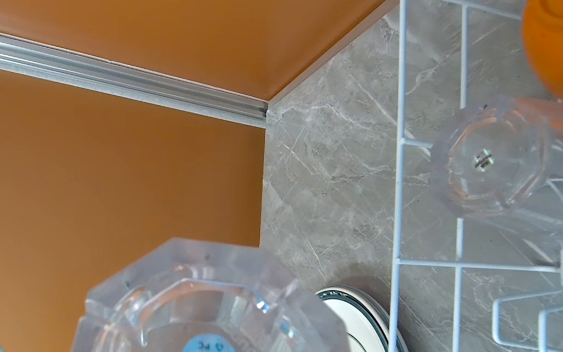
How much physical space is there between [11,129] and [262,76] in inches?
18.46

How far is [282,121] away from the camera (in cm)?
70.7

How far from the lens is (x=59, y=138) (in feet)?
2.02

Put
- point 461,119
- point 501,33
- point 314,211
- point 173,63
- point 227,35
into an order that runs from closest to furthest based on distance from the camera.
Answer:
point 461,119 → point 501,33 → point 314,211 → point 227,35 → point 173,63

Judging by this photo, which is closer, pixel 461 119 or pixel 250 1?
pixel 461 119

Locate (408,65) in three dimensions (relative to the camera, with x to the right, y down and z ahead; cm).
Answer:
(13.5, -11.3, 47.0)

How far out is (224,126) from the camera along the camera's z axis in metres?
0.79

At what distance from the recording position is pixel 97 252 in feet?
2.01

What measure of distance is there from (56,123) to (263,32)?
39.5cm

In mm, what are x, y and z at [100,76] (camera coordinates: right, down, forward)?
(-343, -177, 660)

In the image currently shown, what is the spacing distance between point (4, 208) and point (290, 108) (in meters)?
0.53

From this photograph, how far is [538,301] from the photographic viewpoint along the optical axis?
12.33 inches

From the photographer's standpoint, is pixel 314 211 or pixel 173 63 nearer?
pixel 314 211

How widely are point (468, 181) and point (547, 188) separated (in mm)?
36

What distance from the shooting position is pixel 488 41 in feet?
1.29

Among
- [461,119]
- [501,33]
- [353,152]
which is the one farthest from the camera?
[353,152]

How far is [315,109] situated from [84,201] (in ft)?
1.41

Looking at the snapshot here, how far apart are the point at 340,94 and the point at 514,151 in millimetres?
352

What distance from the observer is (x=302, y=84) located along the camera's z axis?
0.67 meters

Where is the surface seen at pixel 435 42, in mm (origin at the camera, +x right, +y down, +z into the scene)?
(152, -127, 445)

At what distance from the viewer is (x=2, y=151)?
565 millimetres

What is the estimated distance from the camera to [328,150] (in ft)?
1.88

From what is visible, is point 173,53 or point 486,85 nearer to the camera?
point 486,85
